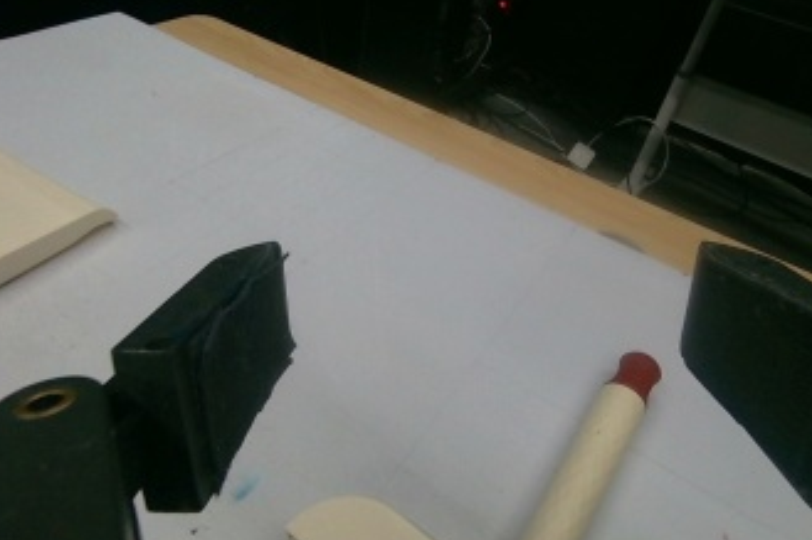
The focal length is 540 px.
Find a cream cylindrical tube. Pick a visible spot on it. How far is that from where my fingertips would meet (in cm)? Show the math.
Where the fingertips would meet: pixel (485, 287), depth ≈ 11.2 cm
Cream cylindrical tube: pixel (583, 474), depth ≈ 22.5 cm
Ahead = object depth - fingertip depth = 22.5 - 11.2 = 11.3 cm
Right of the fingertips ≈ 5.0 cm
Down from the fingertips ≈ 8.6 cm
Distance = √(ahead² + right² + down²) = √(11.3² + 5.0² + 8.6²) = 15.1 cm
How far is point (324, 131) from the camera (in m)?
0.434
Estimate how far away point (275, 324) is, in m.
0.092
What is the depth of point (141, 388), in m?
0.064
